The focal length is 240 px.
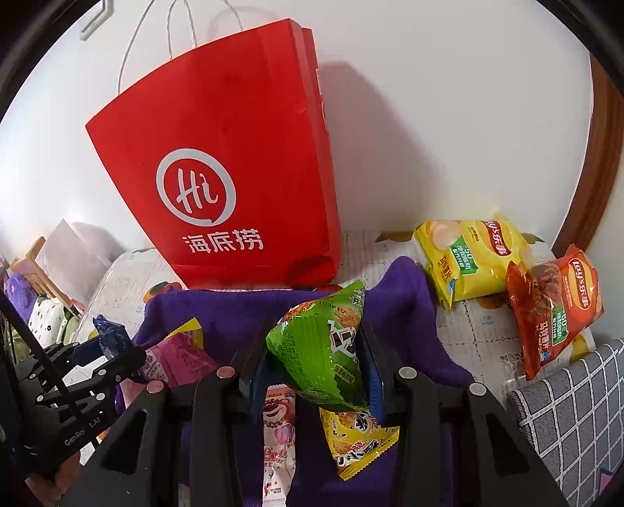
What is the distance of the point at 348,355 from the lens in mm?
89

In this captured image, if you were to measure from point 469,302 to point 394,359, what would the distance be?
0.726 ft

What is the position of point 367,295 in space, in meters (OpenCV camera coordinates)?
(0.050, 0.029, 0.232)

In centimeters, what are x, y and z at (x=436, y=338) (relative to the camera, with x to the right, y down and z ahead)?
(10.6, 6.5, 18.6)

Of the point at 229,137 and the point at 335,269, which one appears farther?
the point at 335,269

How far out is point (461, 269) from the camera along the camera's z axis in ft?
0.70

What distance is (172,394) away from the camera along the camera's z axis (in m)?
0.06

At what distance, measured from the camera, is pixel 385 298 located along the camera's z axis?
0.745 ft

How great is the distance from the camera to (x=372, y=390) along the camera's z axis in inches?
2.95

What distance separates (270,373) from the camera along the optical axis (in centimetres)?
9.1

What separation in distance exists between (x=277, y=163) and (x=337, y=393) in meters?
0.15

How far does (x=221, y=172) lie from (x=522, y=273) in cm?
31.1

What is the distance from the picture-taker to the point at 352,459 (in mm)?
136

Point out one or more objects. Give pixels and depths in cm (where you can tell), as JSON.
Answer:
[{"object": "red chips bag", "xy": [554, 308]}, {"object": "pink-and-white wrapper", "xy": [277, 441], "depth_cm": 14.4}, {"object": "yellow triangular packet", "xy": [357, 437], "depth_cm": 13.1}, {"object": "green snack packet", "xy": [320, 351], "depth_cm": 8.5}, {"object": "grey checked cloth", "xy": [566, 413]}, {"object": "yellow chips bag", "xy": [472, 257], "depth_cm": 22.0}]

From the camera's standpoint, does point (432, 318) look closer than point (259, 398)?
No

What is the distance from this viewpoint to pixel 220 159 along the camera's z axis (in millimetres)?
162

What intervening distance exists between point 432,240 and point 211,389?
0.26 metres

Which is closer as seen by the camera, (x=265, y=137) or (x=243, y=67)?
(x=243, y=67)
